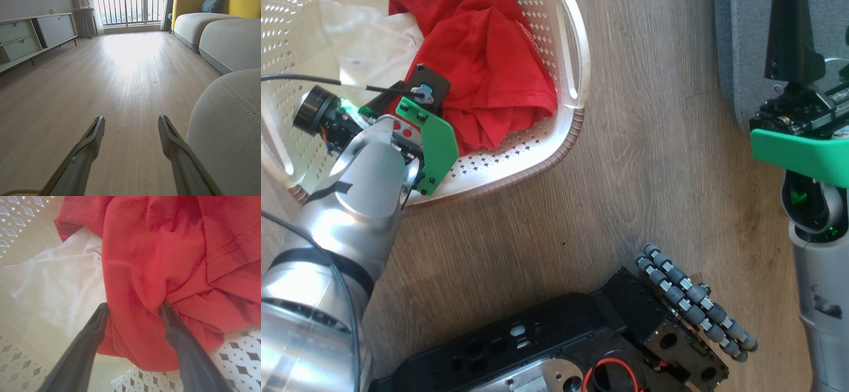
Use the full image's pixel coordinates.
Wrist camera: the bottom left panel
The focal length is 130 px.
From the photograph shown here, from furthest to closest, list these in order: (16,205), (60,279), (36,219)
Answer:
1. (60,279)
2. (36,219)
3. (16,205)

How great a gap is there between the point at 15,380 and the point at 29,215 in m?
0.154

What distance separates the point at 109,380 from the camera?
0.160m

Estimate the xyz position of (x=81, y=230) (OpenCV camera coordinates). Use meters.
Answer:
(-0.047, -0.061, 0.127)

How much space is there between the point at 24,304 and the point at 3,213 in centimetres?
8.6

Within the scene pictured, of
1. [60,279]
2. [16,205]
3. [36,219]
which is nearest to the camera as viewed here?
[16,205]

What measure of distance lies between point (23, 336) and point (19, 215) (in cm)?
11.9

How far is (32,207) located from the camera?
4.20 inches

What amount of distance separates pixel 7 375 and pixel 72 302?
0.091 m

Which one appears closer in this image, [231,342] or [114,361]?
[231,342]

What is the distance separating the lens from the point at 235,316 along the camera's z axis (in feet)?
0.286

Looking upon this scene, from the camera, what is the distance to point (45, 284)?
5.51 inches

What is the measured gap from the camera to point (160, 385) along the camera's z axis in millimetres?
131

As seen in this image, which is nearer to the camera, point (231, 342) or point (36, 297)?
point (231, 342)

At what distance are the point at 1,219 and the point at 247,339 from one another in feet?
0.684

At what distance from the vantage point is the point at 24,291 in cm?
14.0

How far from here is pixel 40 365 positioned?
0.150m

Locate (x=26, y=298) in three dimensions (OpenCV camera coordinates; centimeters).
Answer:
(-10.7, 0.5, 14.2)

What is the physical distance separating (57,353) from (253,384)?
179 mm

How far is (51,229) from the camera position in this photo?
13.2 cm

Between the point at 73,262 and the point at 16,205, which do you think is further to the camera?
the point at 73,262

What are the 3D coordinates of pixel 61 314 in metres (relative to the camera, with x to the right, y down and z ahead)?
(-0.074, 0.022, 0.147)

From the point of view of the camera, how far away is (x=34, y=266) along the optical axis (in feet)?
0.449
